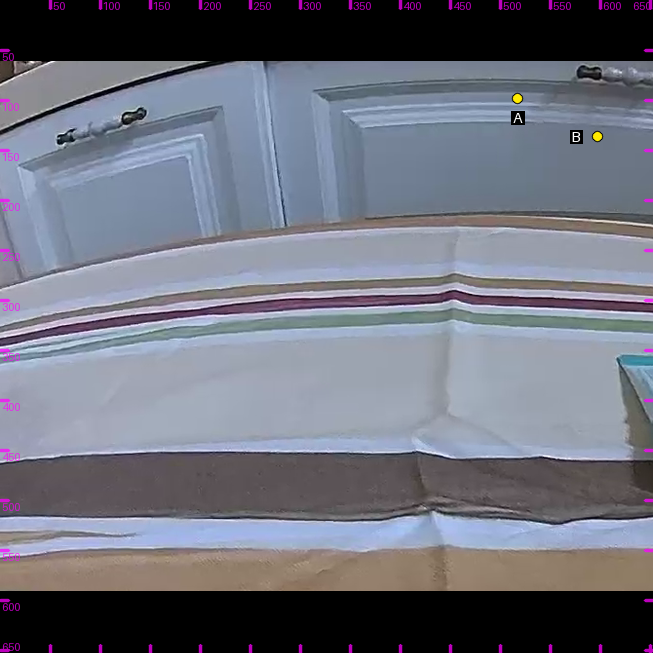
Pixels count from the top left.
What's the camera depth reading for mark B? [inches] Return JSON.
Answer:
{"estimate_in": 24.2}
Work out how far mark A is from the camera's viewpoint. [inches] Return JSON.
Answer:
{"estimate_in": 24.1}
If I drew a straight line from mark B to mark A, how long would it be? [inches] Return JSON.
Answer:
{"estimate_in": 4.1}
